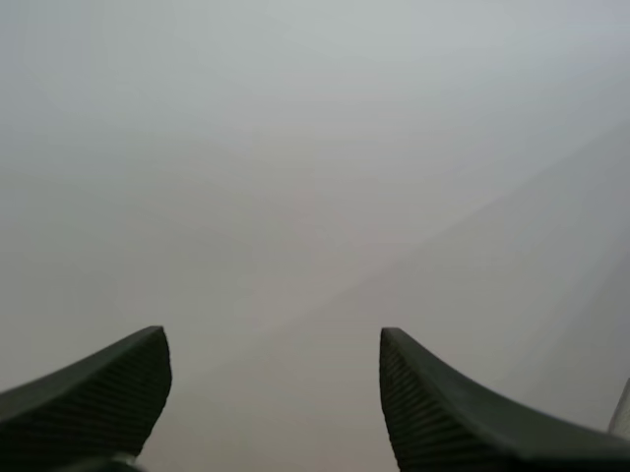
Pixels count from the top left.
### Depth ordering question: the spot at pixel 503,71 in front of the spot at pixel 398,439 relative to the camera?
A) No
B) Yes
A

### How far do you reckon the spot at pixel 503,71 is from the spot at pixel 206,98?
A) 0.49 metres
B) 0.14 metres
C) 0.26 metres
C

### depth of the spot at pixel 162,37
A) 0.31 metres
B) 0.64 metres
A

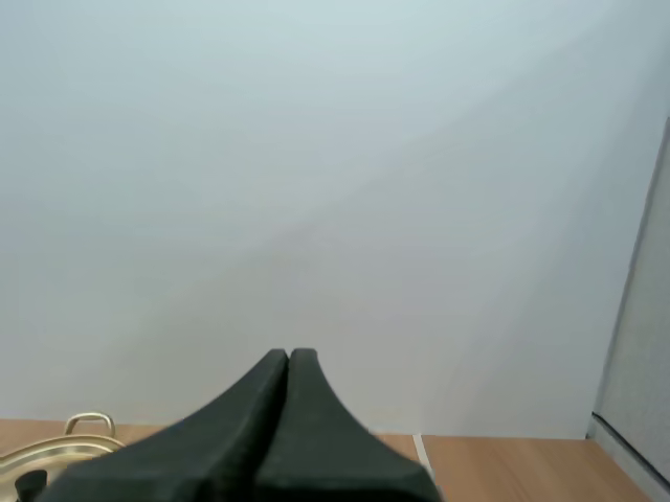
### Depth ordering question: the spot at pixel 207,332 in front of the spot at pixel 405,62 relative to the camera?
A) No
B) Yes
A

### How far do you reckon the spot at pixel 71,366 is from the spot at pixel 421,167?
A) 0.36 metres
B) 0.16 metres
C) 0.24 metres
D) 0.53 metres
D

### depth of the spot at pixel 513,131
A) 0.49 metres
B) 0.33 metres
A

